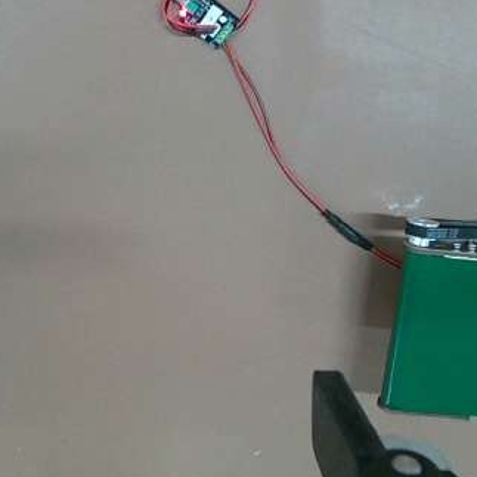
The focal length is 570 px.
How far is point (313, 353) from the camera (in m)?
0.587
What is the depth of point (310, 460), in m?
0.605
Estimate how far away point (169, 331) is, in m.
0.581
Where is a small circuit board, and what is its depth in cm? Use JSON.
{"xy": [203, 8], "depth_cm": 52.5}
